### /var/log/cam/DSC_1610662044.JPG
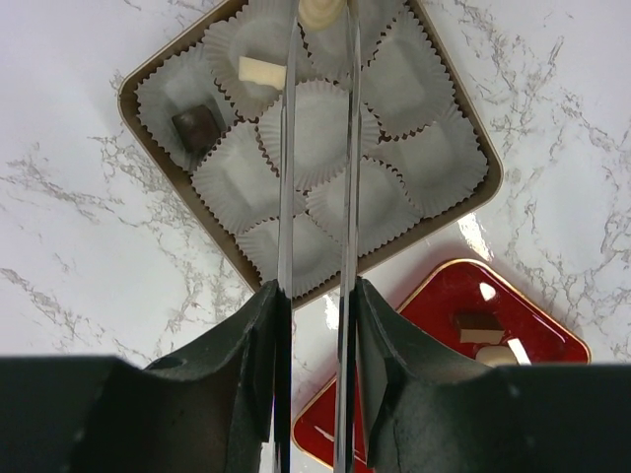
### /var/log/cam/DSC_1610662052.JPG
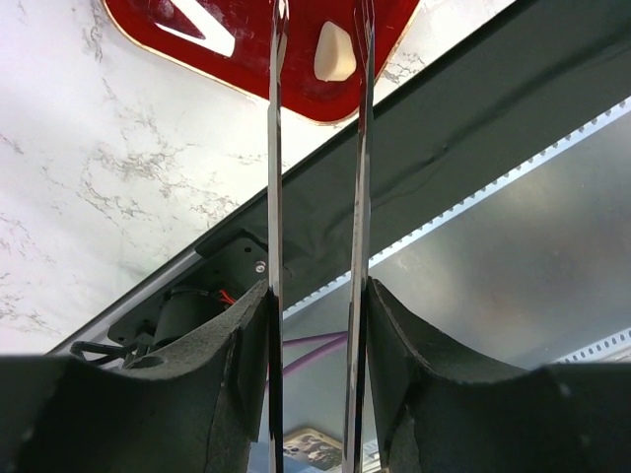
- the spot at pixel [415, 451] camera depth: 6.9cm.
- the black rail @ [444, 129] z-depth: 30.0cm.
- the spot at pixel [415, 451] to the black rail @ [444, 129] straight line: 27.3cm.
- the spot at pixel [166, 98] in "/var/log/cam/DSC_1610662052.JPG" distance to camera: 26.5cm.
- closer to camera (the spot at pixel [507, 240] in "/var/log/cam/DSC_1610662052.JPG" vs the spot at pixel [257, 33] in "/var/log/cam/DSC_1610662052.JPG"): The spot at pixel [257, 33] in "/var/log/cam/DSC_1610662052.JPG".
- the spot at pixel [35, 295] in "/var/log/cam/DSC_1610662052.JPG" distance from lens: 36.2cm.
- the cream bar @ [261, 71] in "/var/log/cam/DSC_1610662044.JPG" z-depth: 25.8cm.
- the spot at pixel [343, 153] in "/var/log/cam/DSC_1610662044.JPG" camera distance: 26.8cm.
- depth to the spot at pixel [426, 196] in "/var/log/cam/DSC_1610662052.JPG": 33.8cm.
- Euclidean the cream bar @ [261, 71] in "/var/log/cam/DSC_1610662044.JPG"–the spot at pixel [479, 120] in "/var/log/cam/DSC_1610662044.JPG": 14.4cm.
